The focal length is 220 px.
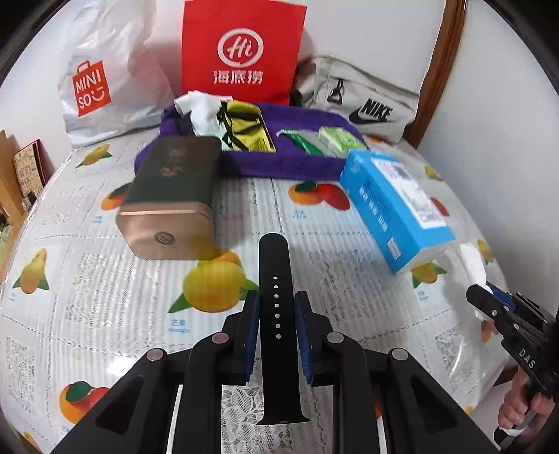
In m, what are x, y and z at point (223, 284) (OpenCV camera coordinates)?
(-0.045, 0.035, 0.176)

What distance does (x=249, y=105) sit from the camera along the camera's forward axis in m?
0.269

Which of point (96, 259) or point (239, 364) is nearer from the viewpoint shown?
point (239, 364)

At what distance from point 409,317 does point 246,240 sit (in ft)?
0.608

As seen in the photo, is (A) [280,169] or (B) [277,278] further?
(A) [280,169]

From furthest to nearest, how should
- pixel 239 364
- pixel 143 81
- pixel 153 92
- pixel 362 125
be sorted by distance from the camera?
pixel 362 125 → pixel 153 92 → pixel 143 81 → pixel 239 364

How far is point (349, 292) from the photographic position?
0.620 feet

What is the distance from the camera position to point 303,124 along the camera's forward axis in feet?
1.259

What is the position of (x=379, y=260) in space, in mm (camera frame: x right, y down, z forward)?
(115, 20, 218)

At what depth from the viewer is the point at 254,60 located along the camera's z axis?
0.962 feet

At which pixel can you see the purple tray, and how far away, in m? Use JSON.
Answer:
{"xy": [279, 164], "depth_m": 0.253}

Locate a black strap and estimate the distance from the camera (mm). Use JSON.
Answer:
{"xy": [275, 314], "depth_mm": 117}

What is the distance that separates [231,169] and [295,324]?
0.201 metres

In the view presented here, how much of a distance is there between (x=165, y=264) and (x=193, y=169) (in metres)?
0.088

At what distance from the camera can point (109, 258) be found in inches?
6.51

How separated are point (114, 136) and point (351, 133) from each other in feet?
1.539

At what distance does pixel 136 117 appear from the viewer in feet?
0.921

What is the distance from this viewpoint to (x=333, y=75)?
0.346m

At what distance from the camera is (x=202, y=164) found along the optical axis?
17.0 cm
